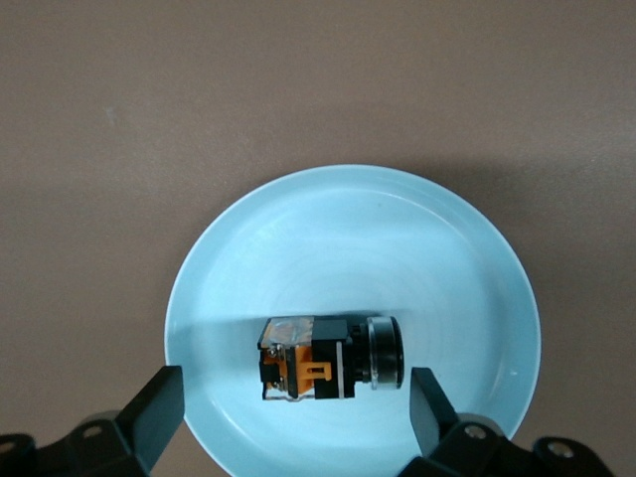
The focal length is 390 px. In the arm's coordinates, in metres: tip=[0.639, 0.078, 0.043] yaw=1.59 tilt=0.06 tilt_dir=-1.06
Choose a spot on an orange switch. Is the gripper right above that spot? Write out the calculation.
Orange switch: at (330, 359)
Where the gripper would land: (299, 375)
Error right in the picture: about 0.014 m
Error up in the picture: about 0.008 m
Picture right, in the arm's axes = (cos(yaw), sin(yaw)) = (cos(1.59), sin(1.59)) = (-0.019, 1.000)
Picture up, in the arm's axes = (-sin(yaw), cos(yaw)) = (-1.000, -0.019)
Move = error right * picture right + error up * picture up = 0.014 * (-0.019, 1.000) + 0.008 * (-1.000, -0.019) = (-0.008, 0.014) m
Target = tip + move = (0.639, 0.078) + (-0.008, 0.014) = (0.631, 0.092) m
Length of the move = sqrt((-0.008)^2 + 0.014^2) = 0.016 m
Lined up (within 0.02 m)? 0.016 < 0.02, so yes
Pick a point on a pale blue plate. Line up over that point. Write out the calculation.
Pale blue plate: at (348, 239)
Where the gripper would land: (299, 375)
Error right in the picture: about 0.023 m
Error up in the picture: about 0.060 m
Picture right, in the arm's axes = (cos(yaw), sin(yaw)) = (cos(1.59), sin(1.59)) = (-0.019, 1.000)
Picture up, in the arm's axes = (-sin(yaw), cos(yaw)) = (-1.000, -0.019)
Move = error right * picture right + error up * picture up = 0.023 * (-0.019, 1.000) + 0.060 * (-1.000, -0.019) = (-0.060, 0.022) m
Target = tip + move = (0.639, 0.078) + (-0.060, 0.022) = (0.579, 0.100) m
Length of the move = sqrt((-0.060)^2 + 0.022^2) = 0.064 m
Lined up before the move (within 0.02 m)? 0.064 >= 0.02, so no
